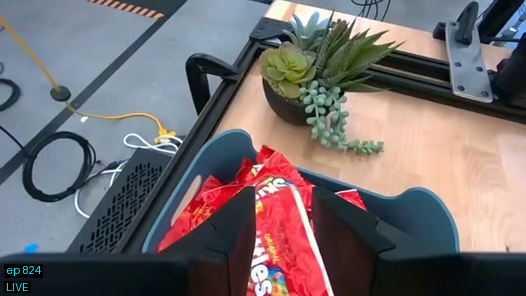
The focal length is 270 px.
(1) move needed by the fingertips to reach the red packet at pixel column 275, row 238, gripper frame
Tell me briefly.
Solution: Go 0.004 meters to the left, 0.051 meters down and 0.039 meters forward.
